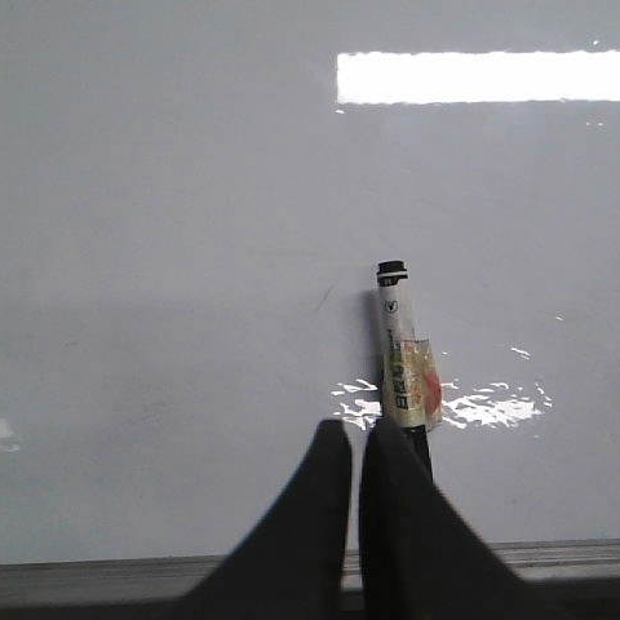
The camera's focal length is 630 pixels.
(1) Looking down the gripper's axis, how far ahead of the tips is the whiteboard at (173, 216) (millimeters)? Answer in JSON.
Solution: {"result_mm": 221}
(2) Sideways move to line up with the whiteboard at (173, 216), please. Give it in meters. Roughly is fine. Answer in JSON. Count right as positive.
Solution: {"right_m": -0.09}
